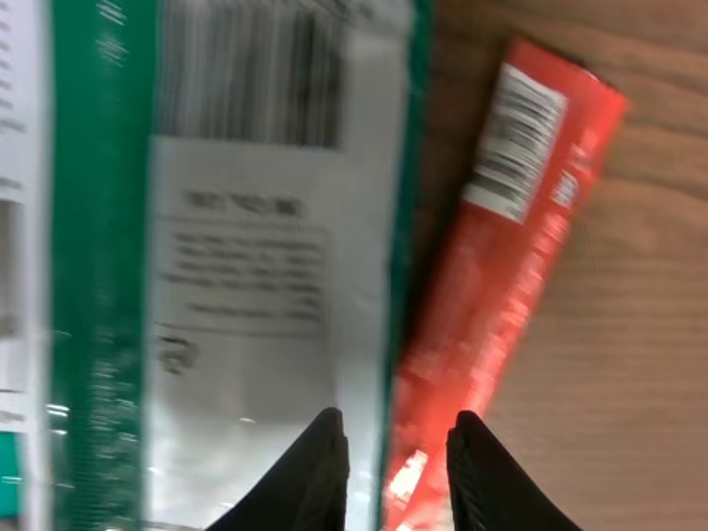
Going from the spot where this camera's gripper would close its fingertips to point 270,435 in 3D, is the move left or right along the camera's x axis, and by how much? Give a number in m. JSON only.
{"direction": "left", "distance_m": 0.026}

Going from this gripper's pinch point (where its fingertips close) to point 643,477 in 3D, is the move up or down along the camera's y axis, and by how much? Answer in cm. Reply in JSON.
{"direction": "down", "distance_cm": 3.0}

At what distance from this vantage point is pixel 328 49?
0.318 feet

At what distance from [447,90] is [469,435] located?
8.1cm

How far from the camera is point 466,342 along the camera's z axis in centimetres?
11.6

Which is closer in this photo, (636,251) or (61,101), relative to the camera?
(61,101)

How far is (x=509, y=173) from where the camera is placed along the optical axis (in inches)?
4.28

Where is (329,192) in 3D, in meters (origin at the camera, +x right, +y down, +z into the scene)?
(-0.005, -0.015, 0.100)

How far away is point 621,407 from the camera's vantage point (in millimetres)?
132

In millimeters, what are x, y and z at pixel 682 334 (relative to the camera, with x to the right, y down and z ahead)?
(94, 20, 129)

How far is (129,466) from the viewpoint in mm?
107

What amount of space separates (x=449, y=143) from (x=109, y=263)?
81 mm

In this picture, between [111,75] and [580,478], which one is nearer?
[111,75]

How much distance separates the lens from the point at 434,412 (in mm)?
118

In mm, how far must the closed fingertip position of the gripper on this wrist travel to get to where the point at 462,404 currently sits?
32

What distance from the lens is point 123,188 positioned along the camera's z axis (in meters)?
0.099

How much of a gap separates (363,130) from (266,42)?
0.084 feet

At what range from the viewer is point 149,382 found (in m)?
0.105

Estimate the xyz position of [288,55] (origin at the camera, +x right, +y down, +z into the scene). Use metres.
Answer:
(-0.013, -0.042, 0.097)

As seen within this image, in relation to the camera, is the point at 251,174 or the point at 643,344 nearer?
the point at 251,174

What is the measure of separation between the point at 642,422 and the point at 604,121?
0.286 ft

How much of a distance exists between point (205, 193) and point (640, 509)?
0.152 meters

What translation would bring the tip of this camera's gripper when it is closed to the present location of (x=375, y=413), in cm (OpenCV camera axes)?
(-0.2, 0.0, 1.4)

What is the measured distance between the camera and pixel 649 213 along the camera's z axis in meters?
0.123
